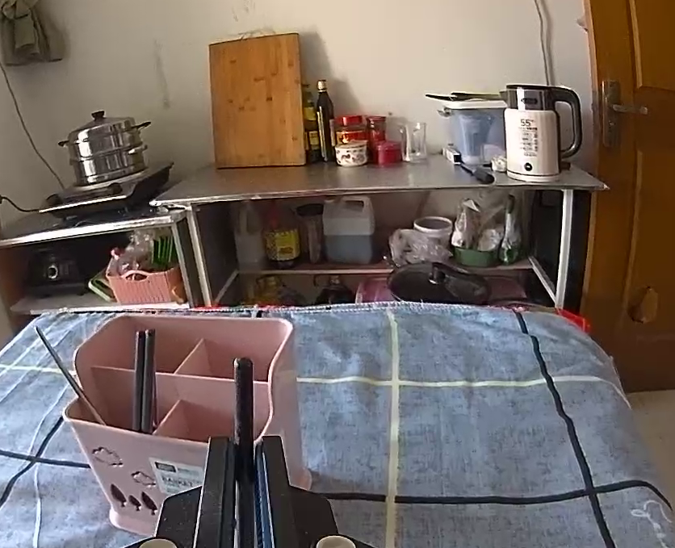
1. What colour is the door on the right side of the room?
The door is brown.
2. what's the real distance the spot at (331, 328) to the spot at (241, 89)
approx. 3.9ft
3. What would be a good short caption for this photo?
Utensil holder in a home kitchen
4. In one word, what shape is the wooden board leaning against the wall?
Rectangular
